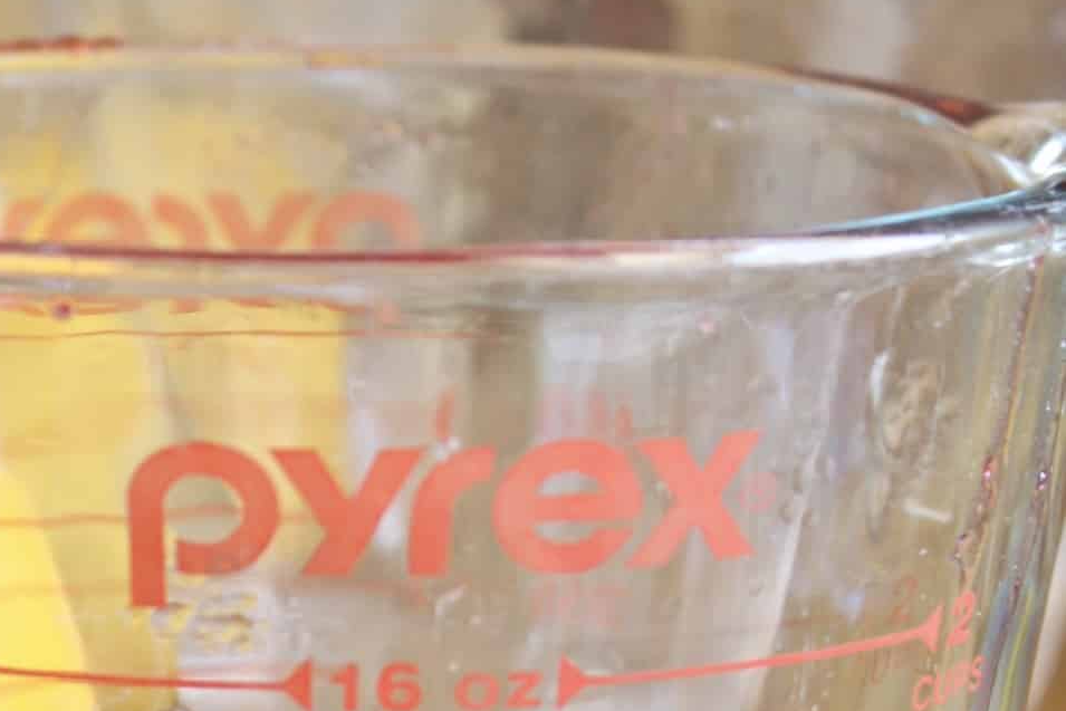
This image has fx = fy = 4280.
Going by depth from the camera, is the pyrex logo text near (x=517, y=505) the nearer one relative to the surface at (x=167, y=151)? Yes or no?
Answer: Yes
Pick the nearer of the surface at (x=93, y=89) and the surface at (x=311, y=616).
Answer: The surface at (x=311, y=616)
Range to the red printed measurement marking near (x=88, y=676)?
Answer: Around 305 mm
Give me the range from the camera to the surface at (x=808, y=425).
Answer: Around 295 mm
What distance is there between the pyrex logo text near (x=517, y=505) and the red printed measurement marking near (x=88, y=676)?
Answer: Around 36 mm
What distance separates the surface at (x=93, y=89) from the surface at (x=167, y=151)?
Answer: Around 18 mm
